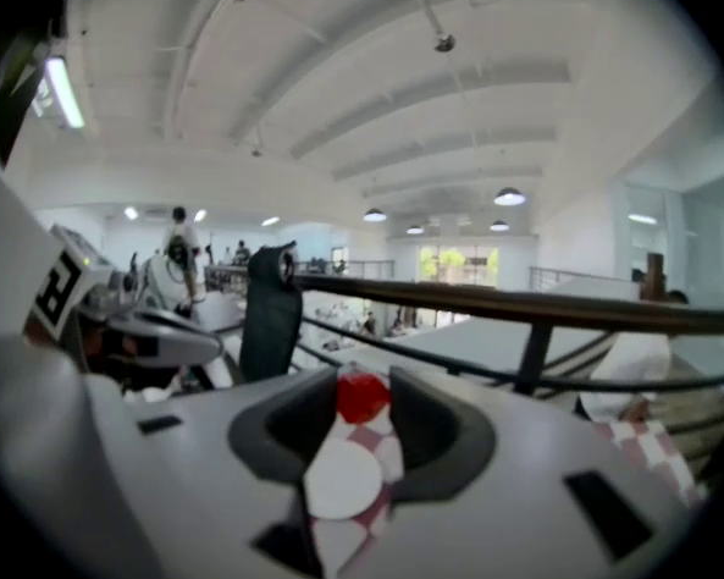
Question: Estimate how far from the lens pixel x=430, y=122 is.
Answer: Depth: 6.5 feet.

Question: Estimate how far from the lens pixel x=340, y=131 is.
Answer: Depth: 7.1 feet.

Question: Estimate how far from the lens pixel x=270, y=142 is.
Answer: Depth: 7.8 feet.

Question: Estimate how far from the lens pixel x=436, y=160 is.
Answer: Depth: 9.2 feet.

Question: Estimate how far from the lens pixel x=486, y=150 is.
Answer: Depth: 7.3 feet.

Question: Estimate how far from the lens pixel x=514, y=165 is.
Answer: Depth: 7.9 feet.

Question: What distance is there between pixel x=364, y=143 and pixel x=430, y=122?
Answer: About 3.7 feet.

